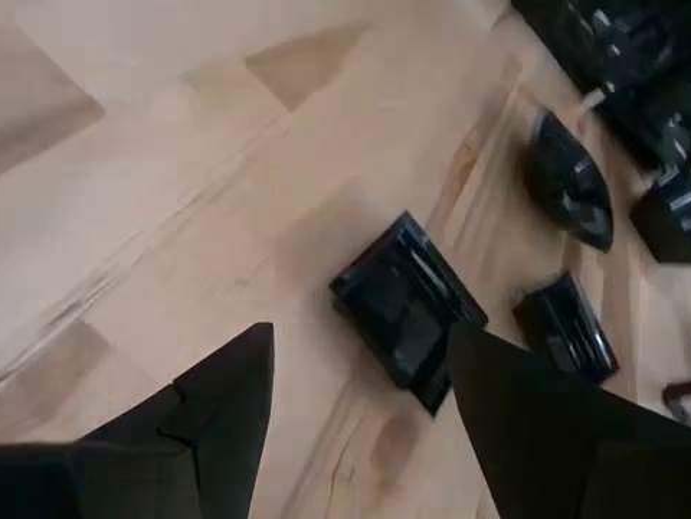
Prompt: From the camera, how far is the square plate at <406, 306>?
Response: roughly 0.185 m

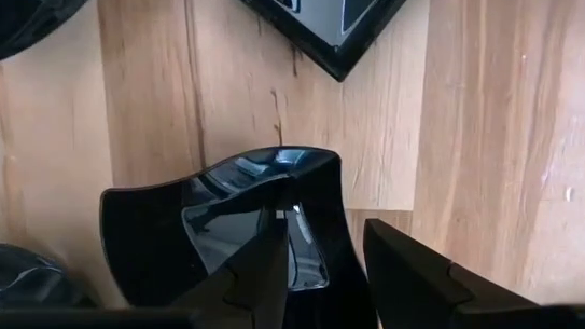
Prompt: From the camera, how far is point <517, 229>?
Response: roughly 0.147 m

